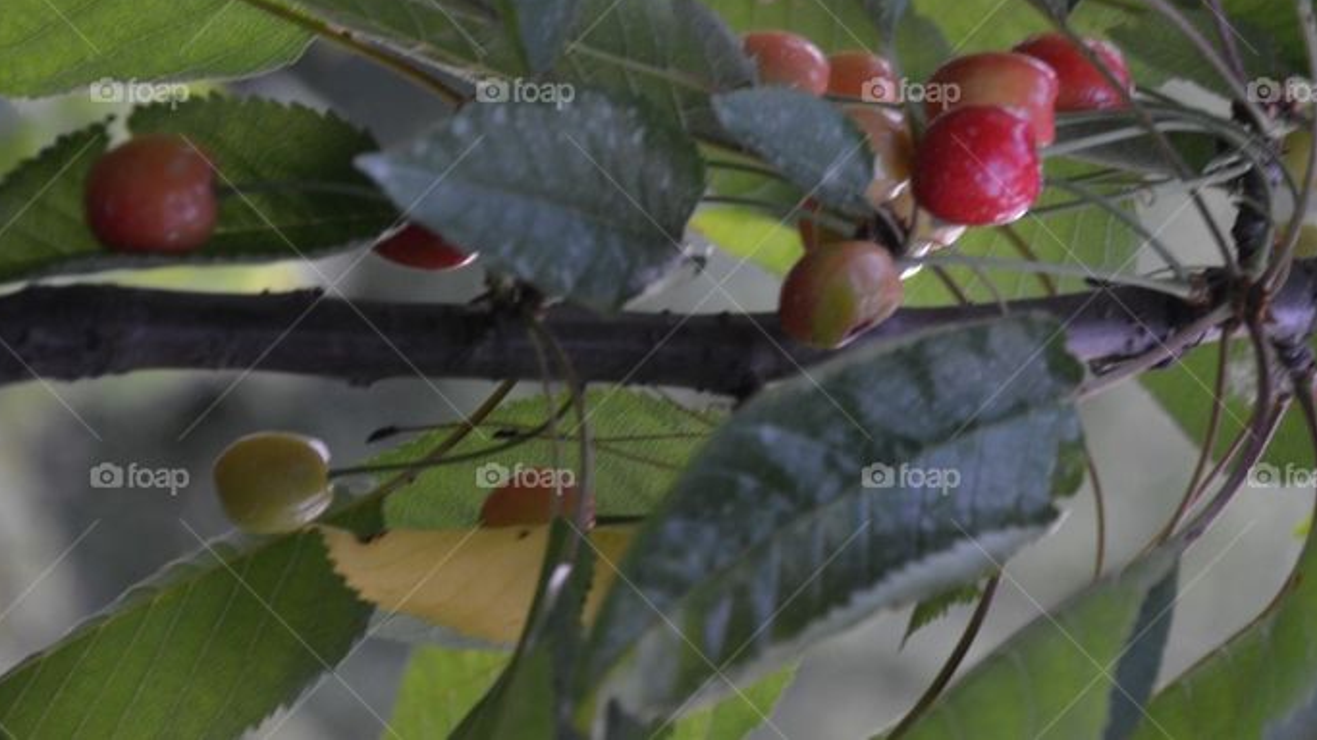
distance from camera to the unripe green cherry at [272, 482]?
Answer: 41.2 cm
distance from camera to the green leaf at [833, 519]?
Answer: 33.2 cm
distance from camera to the cluster of cherries at [926, 166]?
Answer: 39.3 cm
distance from camera to the cherry at [976, 166]?
Answer: 38.8 cm
